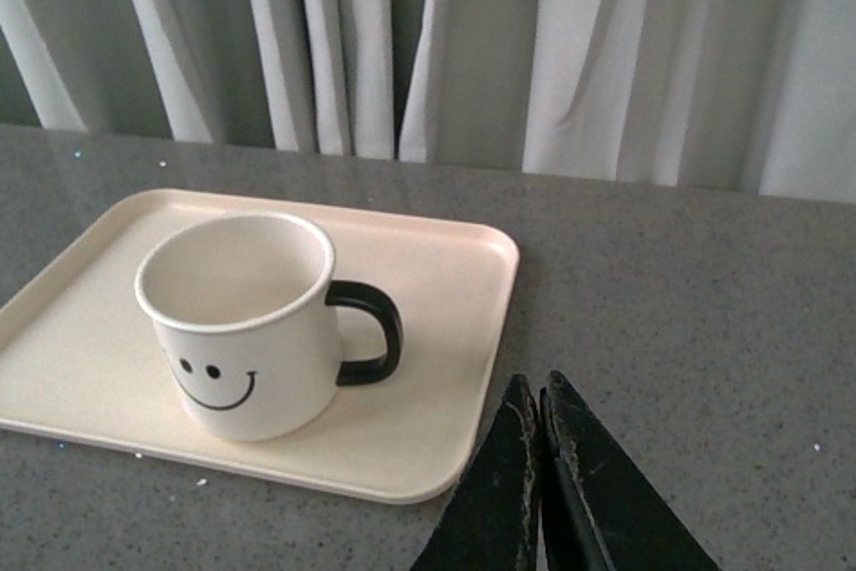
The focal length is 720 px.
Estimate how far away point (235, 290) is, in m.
0.381
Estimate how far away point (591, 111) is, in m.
0.542
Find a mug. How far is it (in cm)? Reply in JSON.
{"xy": [239, 295], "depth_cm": 38.2}
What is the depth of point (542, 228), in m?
0.530
